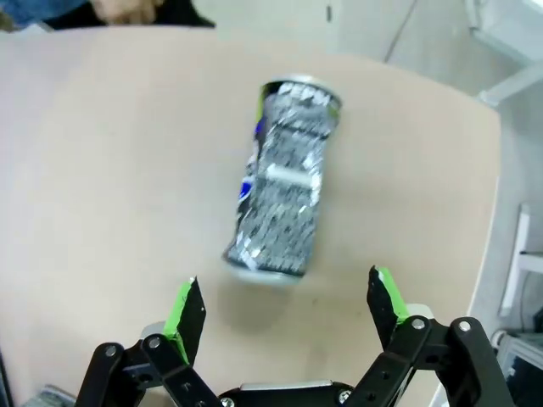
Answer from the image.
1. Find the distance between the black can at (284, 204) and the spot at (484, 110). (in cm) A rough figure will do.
20 cm
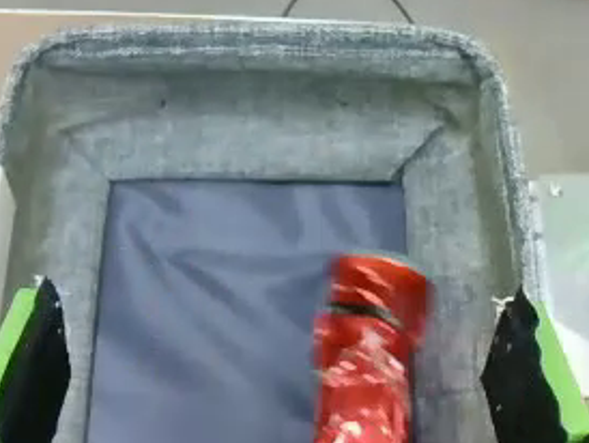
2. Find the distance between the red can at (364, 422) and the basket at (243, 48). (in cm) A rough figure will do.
18 cm
